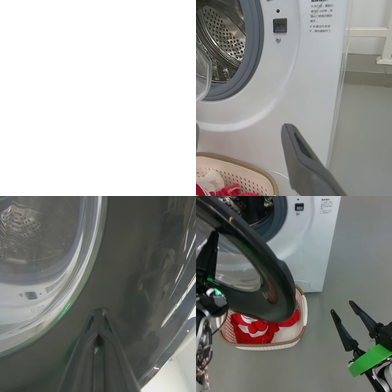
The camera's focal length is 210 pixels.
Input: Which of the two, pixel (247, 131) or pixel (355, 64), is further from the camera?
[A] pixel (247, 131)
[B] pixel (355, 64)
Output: [B]
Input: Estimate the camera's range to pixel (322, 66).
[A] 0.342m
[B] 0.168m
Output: [A]
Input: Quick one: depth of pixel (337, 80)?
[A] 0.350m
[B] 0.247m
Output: [A]
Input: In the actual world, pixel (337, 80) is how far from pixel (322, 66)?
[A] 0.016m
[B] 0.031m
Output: [B]
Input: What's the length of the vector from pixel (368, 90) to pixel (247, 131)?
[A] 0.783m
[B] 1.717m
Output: [A]
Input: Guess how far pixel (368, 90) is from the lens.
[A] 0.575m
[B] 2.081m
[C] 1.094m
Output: [C]
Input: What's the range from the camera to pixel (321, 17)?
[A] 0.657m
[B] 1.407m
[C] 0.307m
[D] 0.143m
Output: [C]
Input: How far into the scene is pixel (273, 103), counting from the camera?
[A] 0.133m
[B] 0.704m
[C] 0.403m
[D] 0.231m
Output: [C]
